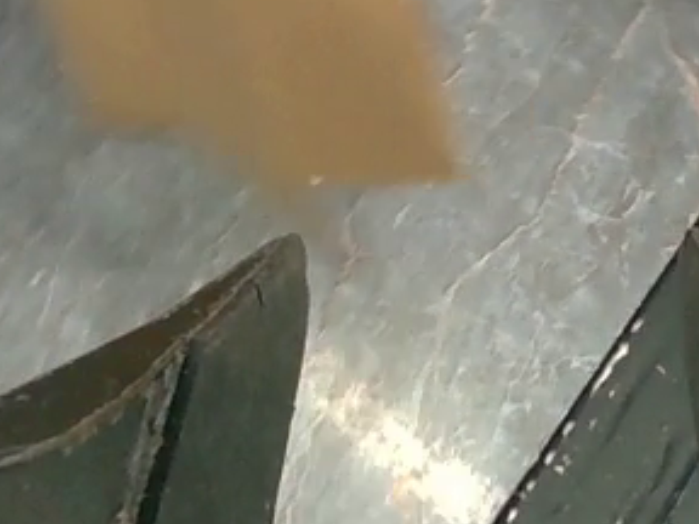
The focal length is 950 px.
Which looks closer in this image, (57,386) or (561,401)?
(57,386)

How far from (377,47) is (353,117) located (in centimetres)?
1.8

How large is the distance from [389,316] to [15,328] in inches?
5.54

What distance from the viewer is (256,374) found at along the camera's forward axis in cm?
12.2

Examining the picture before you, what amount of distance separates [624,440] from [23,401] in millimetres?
367

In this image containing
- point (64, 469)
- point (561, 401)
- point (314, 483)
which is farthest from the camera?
point (561, 401)

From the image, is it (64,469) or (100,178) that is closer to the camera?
(64,469)

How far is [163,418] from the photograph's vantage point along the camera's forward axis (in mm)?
91

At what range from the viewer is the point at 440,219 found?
0.421 metres

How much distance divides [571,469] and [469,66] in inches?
7.36

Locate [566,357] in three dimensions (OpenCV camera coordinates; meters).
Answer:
(0.097, 0.043, 0.424)

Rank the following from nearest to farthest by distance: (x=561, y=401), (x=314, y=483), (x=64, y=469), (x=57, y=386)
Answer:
(x=64, y=469) < (x=57, y=386) < (x=314, y=483) < (x=561, y=401)

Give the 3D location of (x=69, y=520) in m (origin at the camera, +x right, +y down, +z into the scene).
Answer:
(-0.019, 0.018, 0.074)

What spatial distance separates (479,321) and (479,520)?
0.265ft

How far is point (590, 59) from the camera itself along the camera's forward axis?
458 mm

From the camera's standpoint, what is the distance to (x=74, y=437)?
0.081 metres

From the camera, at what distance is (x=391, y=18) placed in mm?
192

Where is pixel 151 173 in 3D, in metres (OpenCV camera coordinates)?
(-0.077, -0.036, 0.394)

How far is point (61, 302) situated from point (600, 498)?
23.3cm

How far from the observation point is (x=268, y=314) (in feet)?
0.415

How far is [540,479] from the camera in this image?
0.409m

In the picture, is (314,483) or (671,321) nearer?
(314,483)

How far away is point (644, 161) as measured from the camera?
1.490 ft
